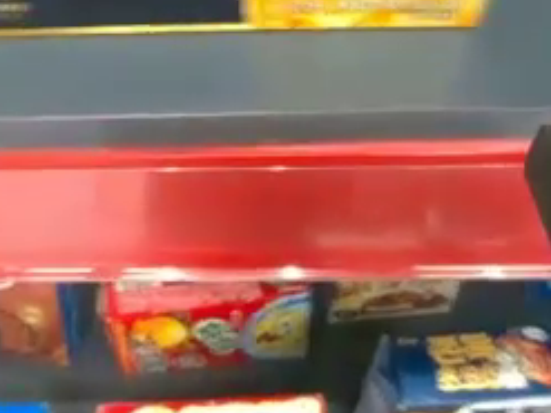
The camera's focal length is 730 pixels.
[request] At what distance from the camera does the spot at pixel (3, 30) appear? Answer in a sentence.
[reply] The camera is separated from the spot at pixel (3, 30) by 211 mm.
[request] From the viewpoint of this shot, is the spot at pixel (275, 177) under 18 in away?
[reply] yes
